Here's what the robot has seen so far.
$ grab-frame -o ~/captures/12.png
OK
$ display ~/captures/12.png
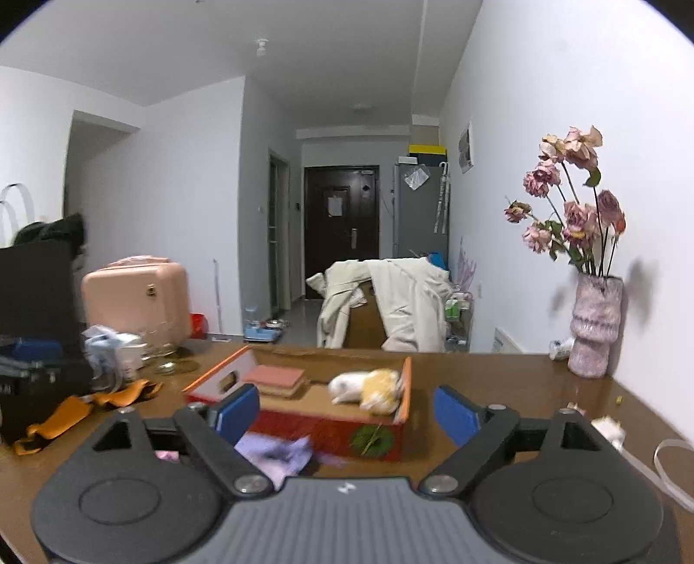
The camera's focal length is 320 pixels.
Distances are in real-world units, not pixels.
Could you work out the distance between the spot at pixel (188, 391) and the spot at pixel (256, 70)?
approx. 3.16m
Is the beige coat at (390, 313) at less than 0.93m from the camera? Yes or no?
no
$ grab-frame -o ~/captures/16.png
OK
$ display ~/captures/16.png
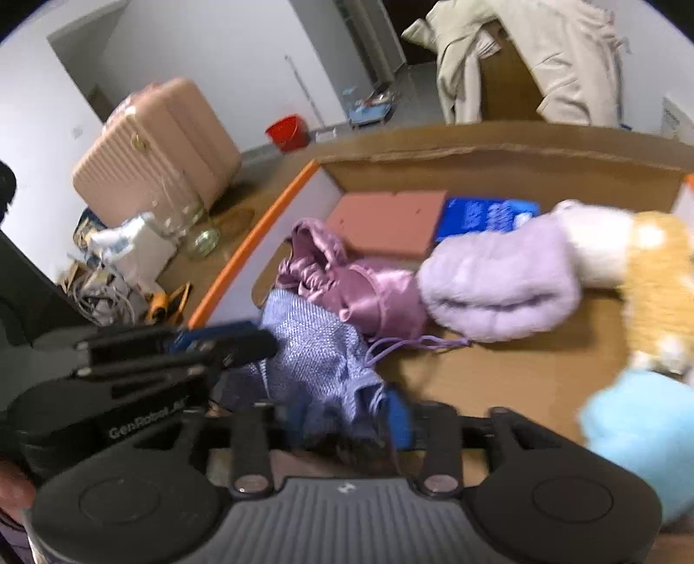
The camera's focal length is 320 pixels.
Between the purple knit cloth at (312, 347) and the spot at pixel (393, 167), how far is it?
approx. 0.17m
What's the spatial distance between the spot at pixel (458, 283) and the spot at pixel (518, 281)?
approx. 0.04m
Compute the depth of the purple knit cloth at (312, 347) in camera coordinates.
approx. 0.16m
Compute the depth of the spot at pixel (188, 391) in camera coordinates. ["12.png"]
approx. 0.44m
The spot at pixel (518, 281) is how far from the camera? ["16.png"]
approx. 0.15m
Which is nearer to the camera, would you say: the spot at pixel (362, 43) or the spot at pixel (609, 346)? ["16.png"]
the spot at pixel (609, 346)
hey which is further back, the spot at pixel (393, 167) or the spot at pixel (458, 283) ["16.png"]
the spot at pixel (393, 167)
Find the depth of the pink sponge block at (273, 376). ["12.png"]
approx. 0.59m
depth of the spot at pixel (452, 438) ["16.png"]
approx. 0.08m
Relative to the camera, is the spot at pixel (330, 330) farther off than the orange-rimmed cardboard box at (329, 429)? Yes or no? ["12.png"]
yes
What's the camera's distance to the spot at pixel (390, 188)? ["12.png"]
approx. 4.59m
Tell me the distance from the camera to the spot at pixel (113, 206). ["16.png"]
approx. 0.45m
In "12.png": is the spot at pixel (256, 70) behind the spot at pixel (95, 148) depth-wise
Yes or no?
no
